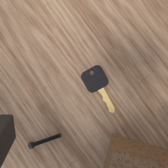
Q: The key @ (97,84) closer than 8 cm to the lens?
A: No.
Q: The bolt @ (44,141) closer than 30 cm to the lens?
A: Yes.
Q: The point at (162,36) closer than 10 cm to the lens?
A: No.
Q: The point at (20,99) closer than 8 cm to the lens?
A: No.
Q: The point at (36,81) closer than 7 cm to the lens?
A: No.
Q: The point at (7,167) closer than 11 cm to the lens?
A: No.
